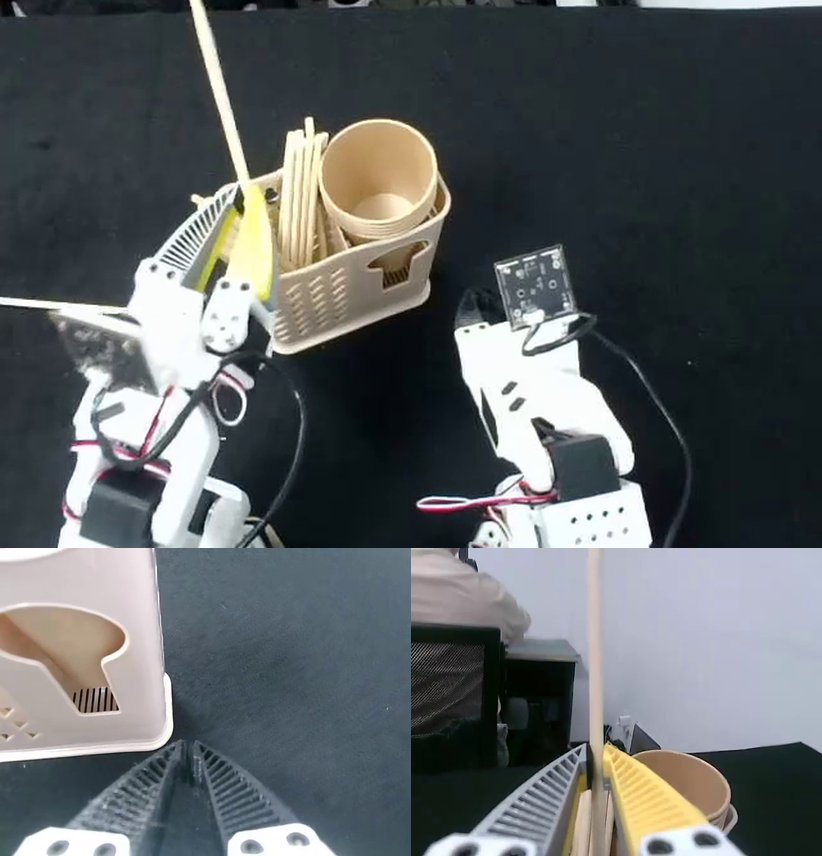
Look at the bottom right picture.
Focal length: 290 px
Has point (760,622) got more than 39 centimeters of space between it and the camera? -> Yes.
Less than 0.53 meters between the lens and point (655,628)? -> No.
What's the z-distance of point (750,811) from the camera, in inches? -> 16.8 inches.
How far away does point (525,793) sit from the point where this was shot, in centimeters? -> 9.3 centimeters.
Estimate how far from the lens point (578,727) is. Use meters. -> 1.717 meters.
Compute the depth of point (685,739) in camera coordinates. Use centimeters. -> 106.9 centimeters.
